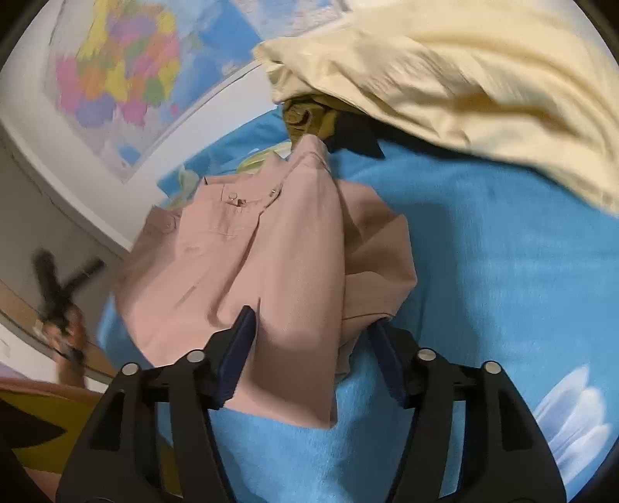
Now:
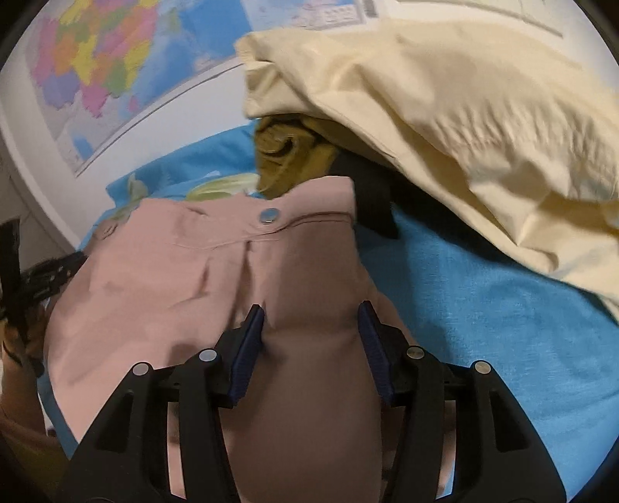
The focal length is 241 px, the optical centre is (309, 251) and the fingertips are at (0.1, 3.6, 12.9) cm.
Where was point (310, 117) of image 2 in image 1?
[316, 95]
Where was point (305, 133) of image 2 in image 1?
[316, 106]
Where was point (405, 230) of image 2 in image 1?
[389, 153]
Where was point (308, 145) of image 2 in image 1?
[320, 113]
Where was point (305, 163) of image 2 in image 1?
[320, 125]
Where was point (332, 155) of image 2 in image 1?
[335, 117]
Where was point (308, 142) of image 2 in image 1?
[319, 111]
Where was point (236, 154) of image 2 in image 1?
[270, 131]
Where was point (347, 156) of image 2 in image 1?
[344, 115]
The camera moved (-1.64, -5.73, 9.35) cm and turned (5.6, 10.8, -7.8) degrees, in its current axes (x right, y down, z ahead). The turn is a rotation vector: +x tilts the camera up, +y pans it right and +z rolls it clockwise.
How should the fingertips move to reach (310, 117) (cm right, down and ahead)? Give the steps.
Same point in image 1: (316, 95)
Lens distortion: too large to triangulate
Estimated depth ≈ 16.3 cm
Right of the camera ≈ 0.1 cm
Down from the camera ≈ -10.3 cm
Offset = (right, down, depth) − fingertips = (0.1, -10.3, 16.3) − (0.1, 3.6, 12.9) = (0.0, -13.9, 3.4) cm
Is that point where the fingertips would close? no
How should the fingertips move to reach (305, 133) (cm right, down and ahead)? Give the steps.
Same point in image 1: (316, 106)
Lens distortion: too large to triangulate
Estimated depth ≈ 17.9 cm
Right of the camera ≈ -0.3 cm
Down from the camera ≈ -9.6 cm
Offset = (right, down, depth) − fingertips = (-0.3, -9.6, 17.9) − (0.1, 3.6, 12.9) = (-0.4, -13.2, 5.0) cm
Is that point where the fingertips would close? no
